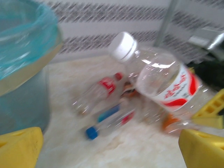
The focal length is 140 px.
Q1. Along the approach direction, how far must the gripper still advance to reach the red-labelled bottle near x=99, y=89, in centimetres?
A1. about 32.6 centimetres

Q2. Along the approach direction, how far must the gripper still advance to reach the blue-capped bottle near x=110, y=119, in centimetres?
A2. about 27.2 centimetres

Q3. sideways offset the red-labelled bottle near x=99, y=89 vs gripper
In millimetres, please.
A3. left by 35 millimetres

